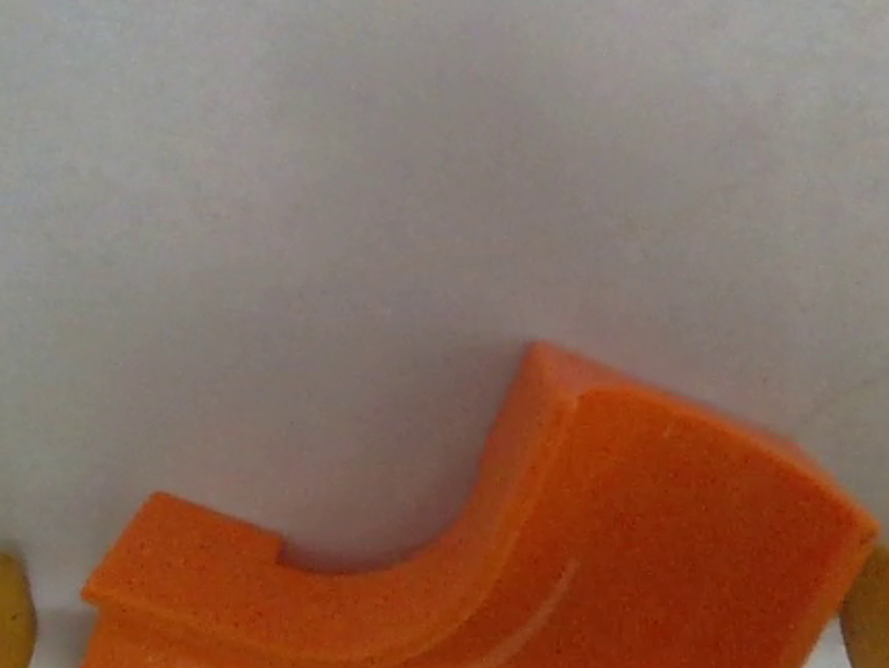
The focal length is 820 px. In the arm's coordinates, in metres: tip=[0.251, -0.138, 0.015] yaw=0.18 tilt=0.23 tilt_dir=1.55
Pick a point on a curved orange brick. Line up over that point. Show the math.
Curved orange brick: at (463, 602)
Spot straight below the gripper: (435, 590)
Gap right in the image ≈ 0.002 m
Gap up in the image ≈ 0.010 m
Image right, in the arm's axes = (cos(yaw), sin(yaw)) = (cos(0.18), sin(0.18)) = (0.984, 0.179)
Image up, in the arm's axes = (-sin(yaw), cos(yaw)) = (-0.179, 0.984)
Move = gap right * image right + gap up * image up = 0.002 * (0.984, 0.179) + 0.010 * (-0.179, 0.984) = (0.000, 0.010) m
Goal = tip + move = (0.251, -0.138) + (0.000, 0.010) = (0.251, -0.128) m
Distance to move = sqrt(0.000^2 + 0.010^2) = 0.010 m
Already lined up (within 0.02 m)? 0.010 < 0.02, so yes
